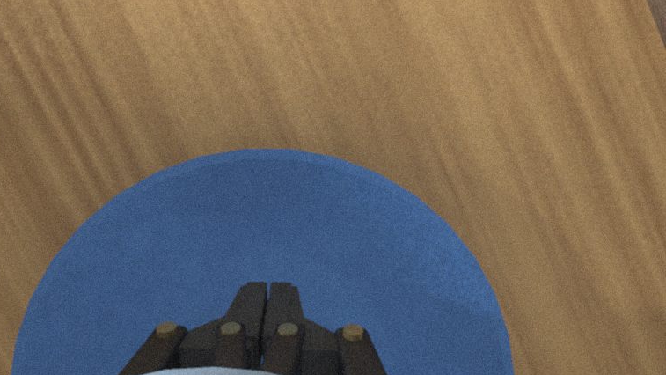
how far from the plate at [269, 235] are the gripper tips right now
Options: 14 mm | 26 mm
Answer: 26 mm
Up or down, in the image from the gripper's camera, to point the fingers at the surface at [587, 139]?
Options: down | up
Answer: up
How much further along its pointing direction must the tool tip go to reach the level of the surface at [587, 139]?
Options: 46 mm | 80 mm
Answer: 46 mm
